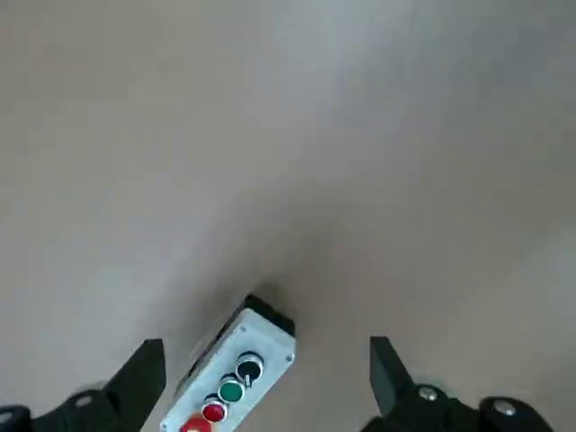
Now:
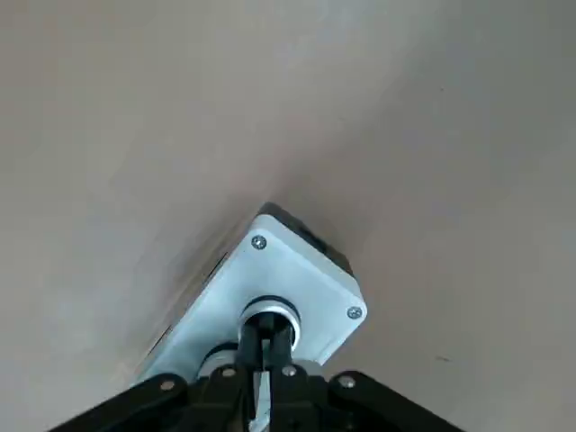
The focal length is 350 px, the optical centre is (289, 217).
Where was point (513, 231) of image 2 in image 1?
[382, 306]
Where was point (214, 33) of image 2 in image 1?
[218, 213]
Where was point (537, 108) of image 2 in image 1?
[388, 245]
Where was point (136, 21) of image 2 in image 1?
[178, 207]
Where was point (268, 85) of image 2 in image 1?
[246, 236]
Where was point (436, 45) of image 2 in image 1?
[332, 216]
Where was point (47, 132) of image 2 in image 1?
[132, 260]
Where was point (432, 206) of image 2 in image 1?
[337, 294]
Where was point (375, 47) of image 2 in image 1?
[300, 218]
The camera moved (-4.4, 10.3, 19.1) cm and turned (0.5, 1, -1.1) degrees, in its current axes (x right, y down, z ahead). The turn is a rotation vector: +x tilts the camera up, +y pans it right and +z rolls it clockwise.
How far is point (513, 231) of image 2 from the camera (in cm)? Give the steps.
Same point in image 1: (382, 306)
Lens distortion: small
Corrected for the turn = (382, 306) rotated by (-0.5, -1, 1.1) degrees = (374, 311)
Disparity in x = 374 − 513 = -139 px
Pixels from centre = 374 − 289 = 85 px
Depth = (focal length × move right − pixels from centre × move ahead) ÷ disparity = (350 × (-4.4) − 85 × 19.1) ÷ (-139) = (-1540 − 1623.5) ÷ (-139) = -3163.5 ÷ (-139) = 22.8 cm
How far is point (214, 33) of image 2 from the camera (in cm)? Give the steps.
Same point in image 1: (218, 213)
Lens distortion: small
Corrected for the turn = (218, 213) rotated by (-0.5, -1, 1.1) degrees = (212, 215)
Disparity in y = 215 − 33 = 182 px
Pixels from centre = 215 − 217 = -2 px
Depth = (focal length × move down − pixels from centre × move ahead) ÷ disparity = (350 × 10.3 − (-2) × 19.1) ÷ 182 = (3605 − (-38.2)) ÷ 182 = 3643.2 ÷ 182 = 20.0 cm
